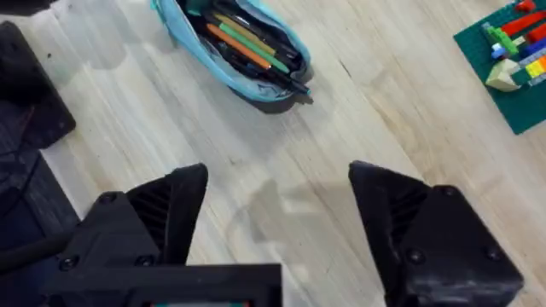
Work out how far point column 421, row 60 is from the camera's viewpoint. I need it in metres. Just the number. 0.438
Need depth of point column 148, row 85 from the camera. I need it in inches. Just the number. 18.4
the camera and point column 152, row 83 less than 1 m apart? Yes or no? Yes
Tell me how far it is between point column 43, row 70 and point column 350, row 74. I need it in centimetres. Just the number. 46.3
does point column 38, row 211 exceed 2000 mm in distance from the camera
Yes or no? No
